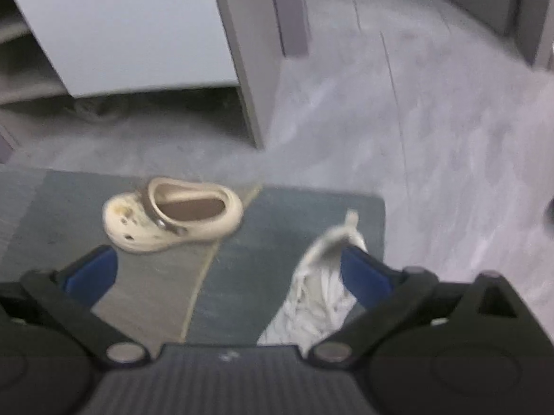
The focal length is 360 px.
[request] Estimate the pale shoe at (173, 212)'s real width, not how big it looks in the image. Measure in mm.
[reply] 116
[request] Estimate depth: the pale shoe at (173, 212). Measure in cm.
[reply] 58.8
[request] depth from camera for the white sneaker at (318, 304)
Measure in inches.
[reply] 15.7
